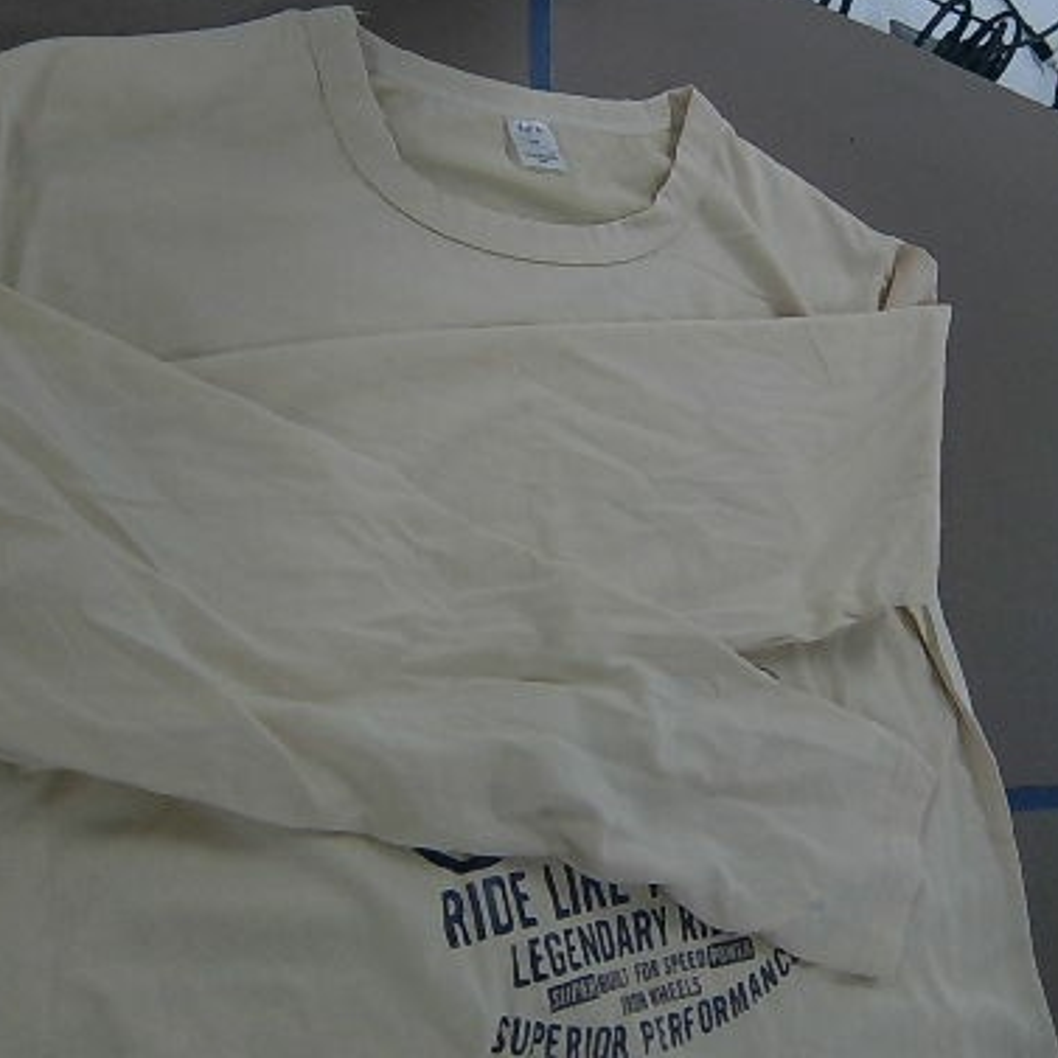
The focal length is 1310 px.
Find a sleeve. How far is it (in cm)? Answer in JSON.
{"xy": [79, 554], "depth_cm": 35.8}
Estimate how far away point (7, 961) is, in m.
0.32
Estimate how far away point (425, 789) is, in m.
0.39
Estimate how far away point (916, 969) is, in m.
0.50
